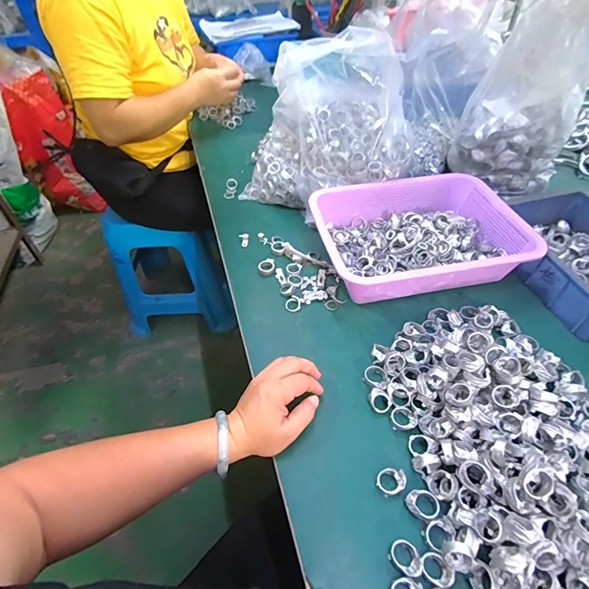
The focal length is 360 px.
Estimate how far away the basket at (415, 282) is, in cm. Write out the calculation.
Opposite edges: (331, 262), (534, 229)
True size: about 32.7 cm
Size in the image = sqrt((534 - 331)^2 + (262 - 229)^2) = 206 px
Distance = focal length * true size / size in the image = 360 * 32.7 / 206 = 57.1 cm
